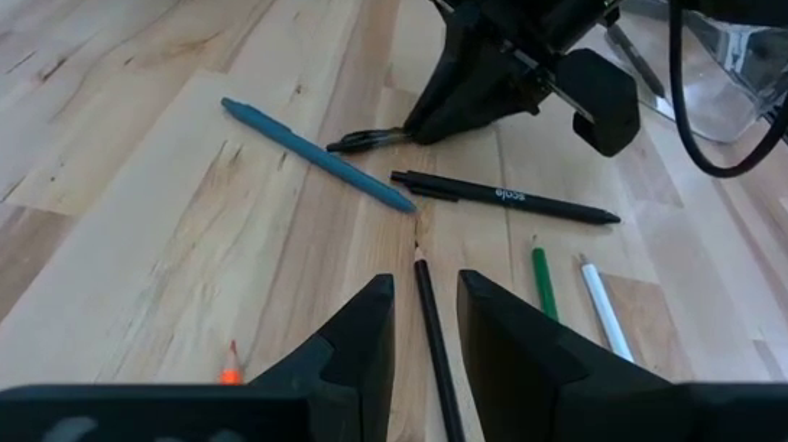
**If the gripper slid straight sideways into the green pencil located at x=541, y=270, which side of the green pencil located at x=541, y=270, as the camera sees it, would take the hit, right or left?**
Left.

**Sweeping your eyes across the image from left to right, which do you reach first, the dark pencil located at x=422, y=273 or the green pencil located at x=541, y=270?**
The dark pencil.

